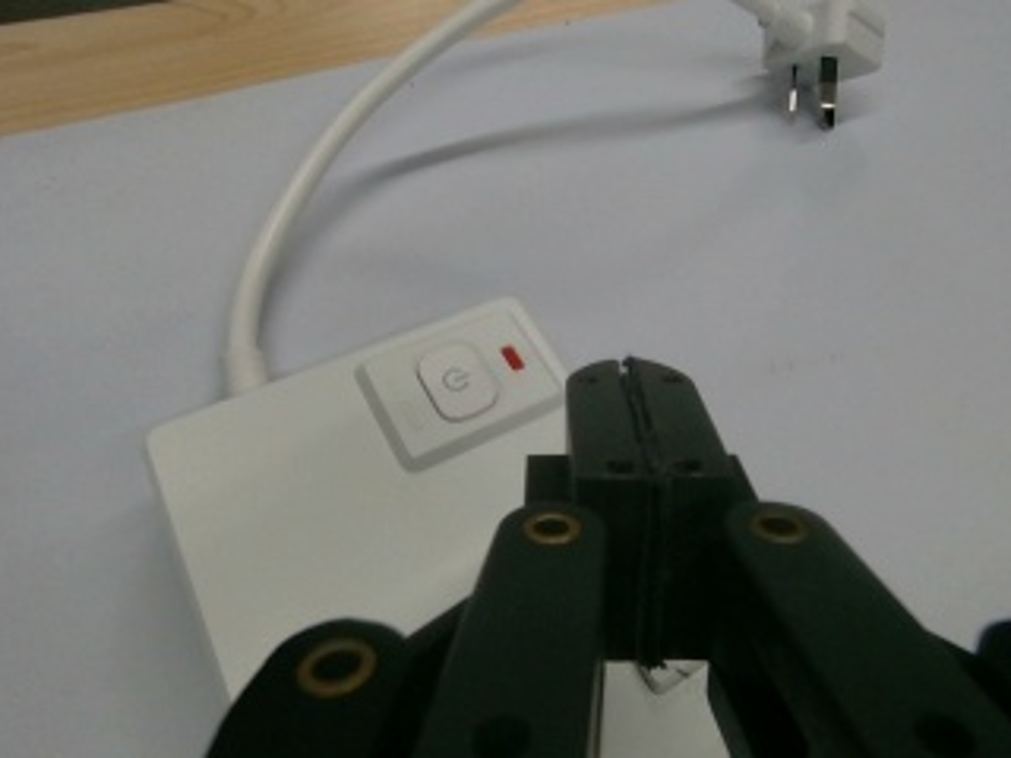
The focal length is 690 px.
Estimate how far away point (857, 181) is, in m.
0.246
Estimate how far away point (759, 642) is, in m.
0.065
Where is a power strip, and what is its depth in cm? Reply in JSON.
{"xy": [342, 481], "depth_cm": 13.4}
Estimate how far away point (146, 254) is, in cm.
18.9
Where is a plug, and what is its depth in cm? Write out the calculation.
Pixel: (819, 33)
Endpoints: (766, 64), (879, 64)
Size in pixels = 879 - 766 = 113 px
Actual size: about 4.0 cm
Distance = focal length * actual size / size in pixels = 690 * 4.0 / 113 = 24.4 cm
